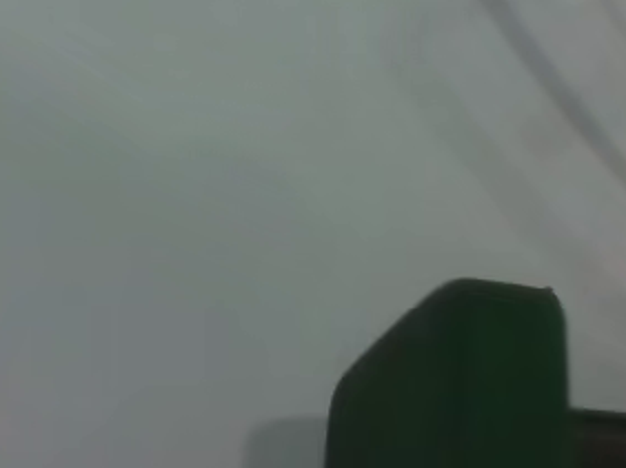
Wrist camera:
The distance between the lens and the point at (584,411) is 30 centimetres.
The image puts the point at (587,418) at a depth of 30 centimetres.
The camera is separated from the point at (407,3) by 33 centimetres.
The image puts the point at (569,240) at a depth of 31 centimetres.
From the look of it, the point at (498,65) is 33 centimetres from the camera.
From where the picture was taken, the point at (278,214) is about 31 centimetres away.
